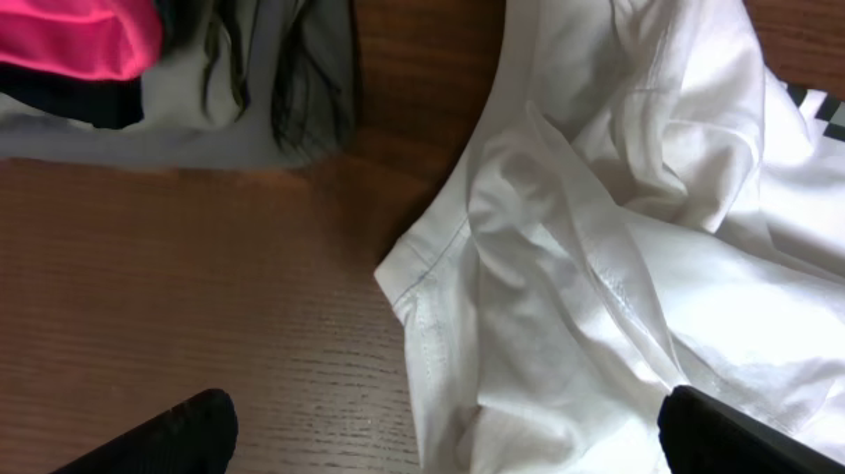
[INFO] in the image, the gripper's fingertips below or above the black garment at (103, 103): below
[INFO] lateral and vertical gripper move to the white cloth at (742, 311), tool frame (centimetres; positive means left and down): -11.0, 2.2
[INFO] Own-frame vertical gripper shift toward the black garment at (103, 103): up
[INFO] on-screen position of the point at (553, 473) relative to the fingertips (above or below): below
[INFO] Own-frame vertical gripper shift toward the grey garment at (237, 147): up
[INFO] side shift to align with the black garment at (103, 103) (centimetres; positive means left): 11.0
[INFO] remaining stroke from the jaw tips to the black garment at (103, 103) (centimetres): 7.9
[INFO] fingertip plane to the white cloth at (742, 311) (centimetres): 7.0
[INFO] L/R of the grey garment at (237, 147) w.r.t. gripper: left
